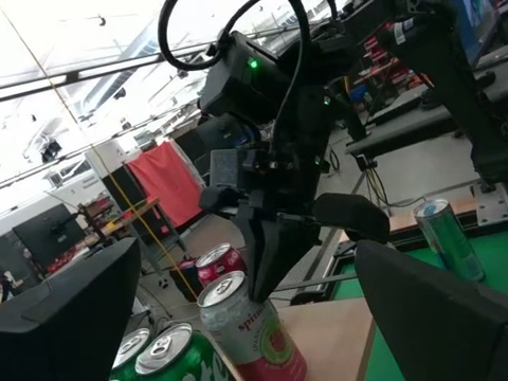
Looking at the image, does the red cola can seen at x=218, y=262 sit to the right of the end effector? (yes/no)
no

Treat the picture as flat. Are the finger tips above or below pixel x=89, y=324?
In the picture, the finger tips are above pixel x=89, y=324.

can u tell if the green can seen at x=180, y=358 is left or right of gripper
Left, I think.

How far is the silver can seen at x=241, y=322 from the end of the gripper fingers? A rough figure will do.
My estimate: 23 cm.

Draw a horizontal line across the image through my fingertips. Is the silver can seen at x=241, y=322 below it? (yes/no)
Yes.

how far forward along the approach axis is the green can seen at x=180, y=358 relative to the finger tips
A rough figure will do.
About 11 cm, forward only.

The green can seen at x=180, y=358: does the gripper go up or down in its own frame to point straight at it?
Shift down.

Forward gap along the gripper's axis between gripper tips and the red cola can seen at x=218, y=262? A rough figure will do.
28 cm more.

